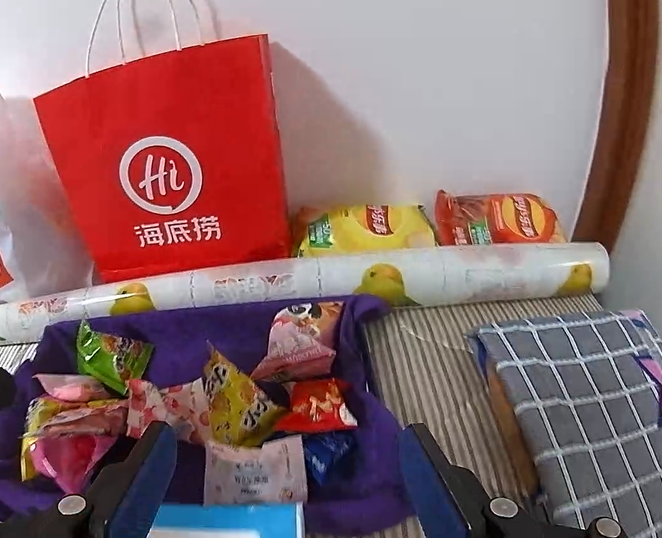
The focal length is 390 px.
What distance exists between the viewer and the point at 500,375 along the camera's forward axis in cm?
28.1

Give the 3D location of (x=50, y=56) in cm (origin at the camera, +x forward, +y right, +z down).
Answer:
(32.8, -32.0, -27.7)

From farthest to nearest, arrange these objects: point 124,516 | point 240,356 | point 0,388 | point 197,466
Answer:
point 240,356 → point 197,466 → point 0,388 → point 124,516

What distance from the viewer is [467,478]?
0.082 metres

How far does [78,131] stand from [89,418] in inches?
10.36

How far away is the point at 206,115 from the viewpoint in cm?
31.6

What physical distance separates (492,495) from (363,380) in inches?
5.47

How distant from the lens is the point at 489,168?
49.4cm

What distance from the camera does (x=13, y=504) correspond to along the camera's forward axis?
178mm

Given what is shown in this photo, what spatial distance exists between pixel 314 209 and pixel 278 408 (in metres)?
0.276

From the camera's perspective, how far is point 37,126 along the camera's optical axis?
345 millimetres

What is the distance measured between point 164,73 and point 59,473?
33.1cm

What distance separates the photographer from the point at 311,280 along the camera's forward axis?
0.364m

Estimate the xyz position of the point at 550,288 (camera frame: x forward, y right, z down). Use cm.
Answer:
(39.2, 24.9, 1.3)

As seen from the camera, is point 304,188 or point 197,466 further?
point 304,188

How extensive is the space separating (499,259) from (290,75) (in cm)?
30.2

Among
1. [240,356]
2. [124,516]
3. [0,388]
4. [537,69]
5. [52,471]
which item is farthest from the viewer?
[537,69]

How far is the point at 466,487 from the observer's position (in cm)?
7.8

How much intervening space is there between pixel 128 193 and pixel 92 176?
0.142 feet

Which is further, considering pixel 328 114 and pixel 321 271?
pixel 328 114

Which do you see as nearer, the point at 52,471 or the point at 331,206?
the point at 52,471

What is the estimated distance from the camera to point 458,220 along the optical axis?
0.465m

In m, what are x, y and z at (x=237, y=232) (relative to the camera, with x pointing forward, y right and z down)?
(0.386, -0.094, -0.038)
